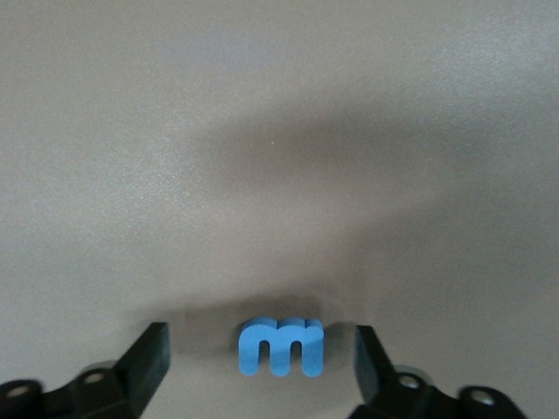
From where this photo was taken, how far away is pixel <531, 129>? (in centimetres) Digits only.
14.0
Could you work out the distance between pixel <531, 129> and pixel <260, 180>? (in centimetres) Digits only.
11.4
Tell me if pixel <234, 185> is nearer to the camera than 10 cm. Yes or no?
no
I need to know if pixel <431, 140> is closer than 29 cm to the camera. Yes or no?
yes
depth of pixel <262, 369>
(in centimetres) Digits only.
15.8
